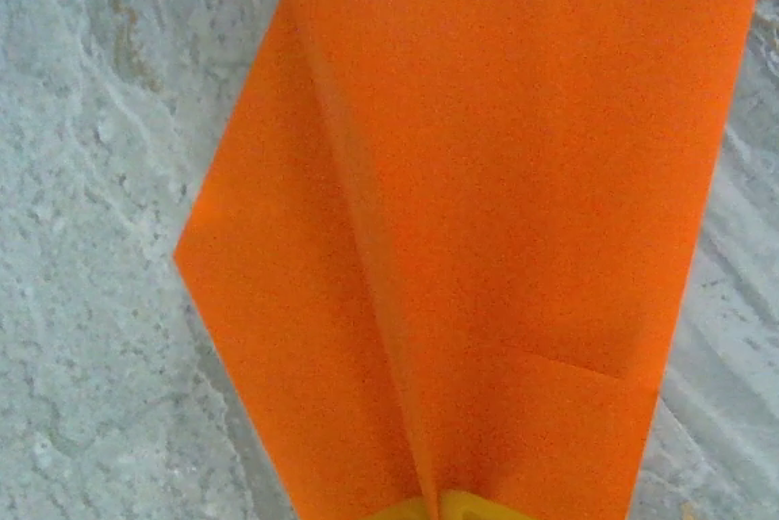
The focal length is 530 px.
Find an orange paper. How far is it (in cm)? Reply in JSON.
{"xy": [498, 226], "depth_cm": 10.3}
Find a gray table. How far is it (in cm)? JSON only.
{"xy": [92, 444], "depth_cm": 10.2}
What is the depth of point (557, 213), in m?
0.102
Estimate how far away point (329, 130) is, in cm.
10.9
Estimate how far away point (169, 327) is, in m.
0.105
